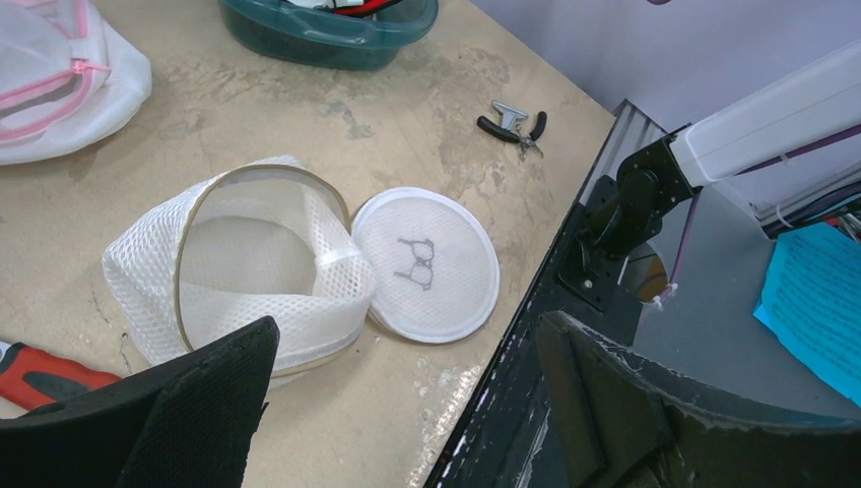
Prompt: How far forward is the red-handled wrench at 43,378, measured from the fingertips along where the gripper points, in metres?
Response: 0.040 metres

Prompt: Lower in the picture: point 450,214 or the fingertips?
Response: the fingertips

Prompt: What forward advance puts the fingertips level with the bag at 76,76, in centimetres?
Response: 24.2 centimetres

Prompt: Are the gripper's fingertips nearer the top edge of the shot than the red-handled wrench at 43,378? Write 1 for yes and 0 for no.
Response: 1

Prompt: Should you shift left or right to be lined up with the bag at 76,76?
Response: left

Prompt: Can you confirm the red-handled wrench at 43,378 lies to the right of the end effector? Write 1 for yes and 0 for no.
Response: 0

